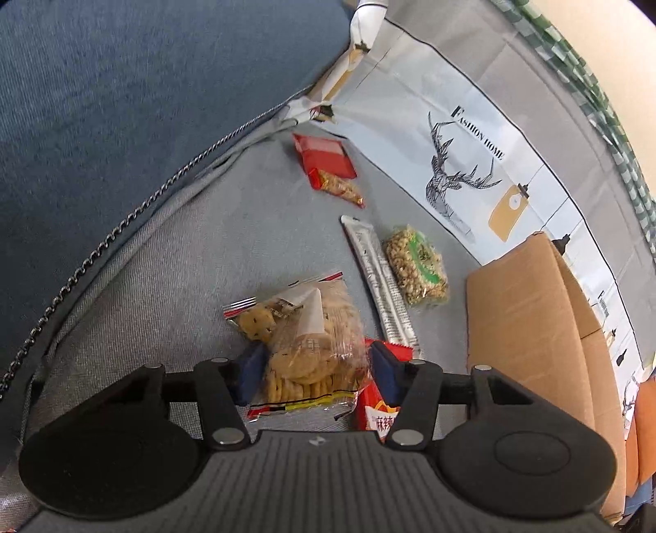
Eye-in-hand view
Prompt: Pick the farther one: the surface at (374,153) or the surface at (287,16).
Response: The surface at (374,153)

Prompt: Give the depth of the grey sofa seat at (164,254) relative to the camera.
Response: Approximately 0.175 metres

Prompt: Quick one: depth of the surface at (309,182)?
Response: Approximately 0.296 metres

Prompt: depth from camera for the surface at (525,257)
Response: Approximately 0.307 metres

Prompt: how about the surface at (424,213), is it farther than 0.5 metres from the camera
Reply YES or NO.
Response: NO

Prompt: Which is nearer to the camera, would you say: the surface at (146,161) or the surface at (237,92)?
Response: The surface at (146,161)

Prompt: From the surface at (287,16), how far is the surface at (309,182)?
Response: Approximately 0.166 metres

